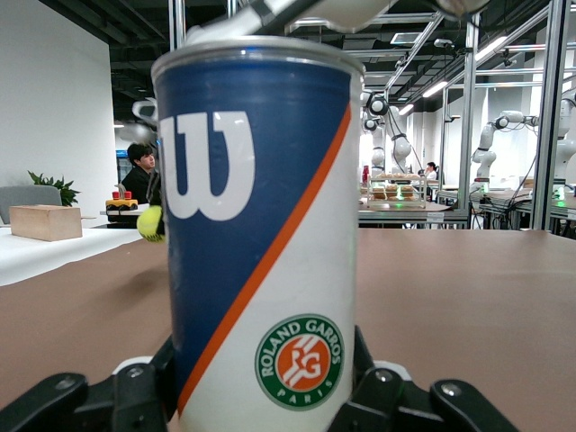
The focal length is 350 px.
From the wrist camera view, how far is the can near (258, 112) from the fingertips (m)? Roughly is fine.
0.12m.
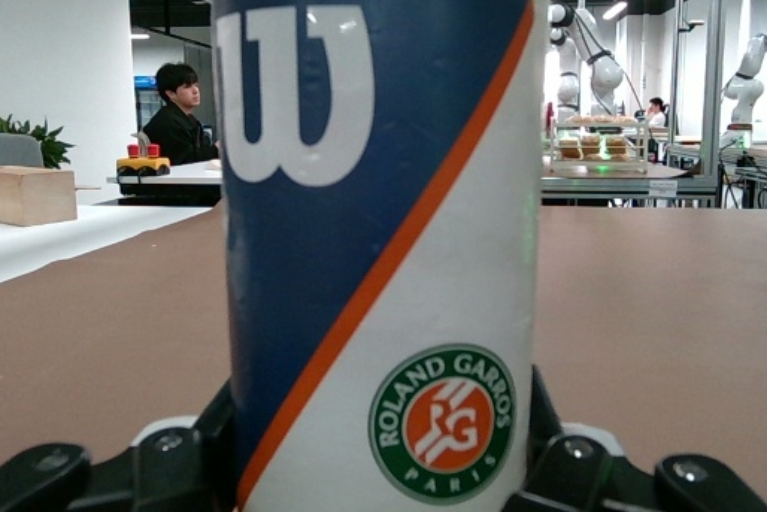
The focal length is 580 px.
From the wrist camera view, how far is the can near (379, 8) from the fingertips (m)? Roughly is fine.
0.12m.
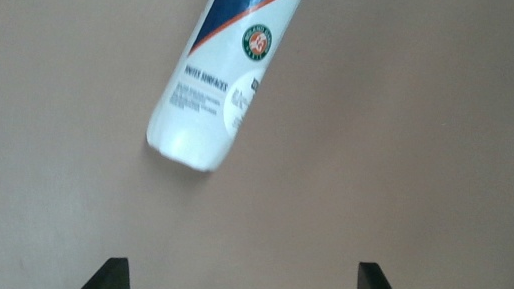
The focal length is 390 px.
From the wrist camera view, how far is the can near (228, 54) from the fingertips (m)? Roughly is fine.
0.20m.
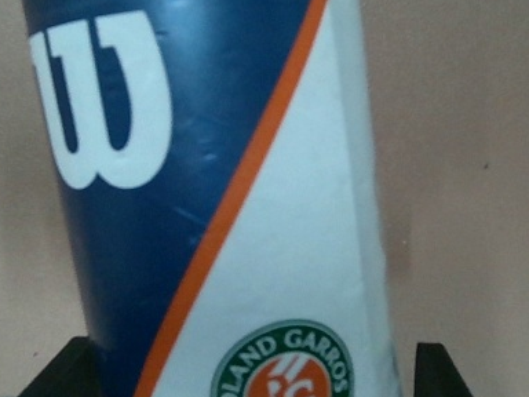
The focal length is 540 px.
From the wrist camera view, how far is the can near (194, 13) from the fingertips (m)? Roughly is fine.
0.12m.
